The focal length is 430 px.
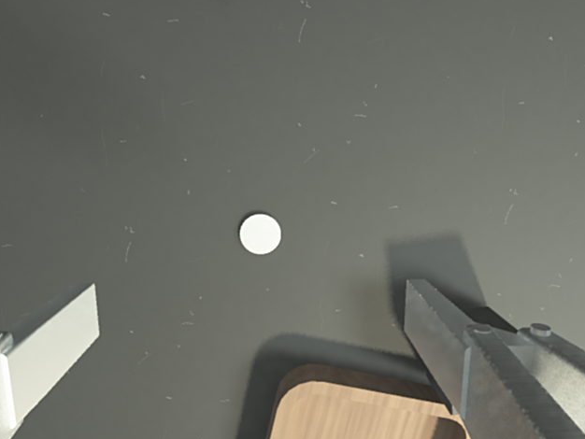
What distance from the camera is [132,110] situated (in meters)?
0.239

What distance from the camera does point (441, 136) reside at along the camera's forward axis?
0.811 feet

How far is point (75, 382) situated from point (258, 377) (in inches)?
4.45

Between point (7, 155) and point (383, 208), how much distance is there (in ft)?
0.706

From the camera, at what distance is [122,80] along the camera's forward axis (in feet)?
0.775

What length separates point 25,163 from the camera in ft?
0.797

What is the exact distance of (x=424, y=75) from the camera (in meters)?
0.241

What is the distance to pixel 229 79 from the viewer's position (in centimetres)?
23.8

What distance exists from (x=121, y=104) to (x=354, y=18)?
0.136 m

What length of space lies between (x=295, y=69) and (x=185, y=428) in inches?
9.04

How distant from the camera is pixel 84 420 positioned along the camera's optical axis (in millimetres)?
273

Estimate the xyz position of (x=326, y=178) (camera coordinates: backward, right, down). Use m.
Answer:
(-0.250, 0.020, -0.023)

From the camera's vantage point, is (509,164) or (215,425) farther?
(215,425)

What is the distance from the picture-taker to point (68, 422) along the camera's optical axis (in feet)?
0.895

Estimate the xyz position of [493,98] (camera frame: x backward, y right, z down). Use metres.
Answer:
(-0.244, 0.114, -0.068)

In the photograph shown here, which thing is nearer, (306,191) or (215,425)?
(306,191)
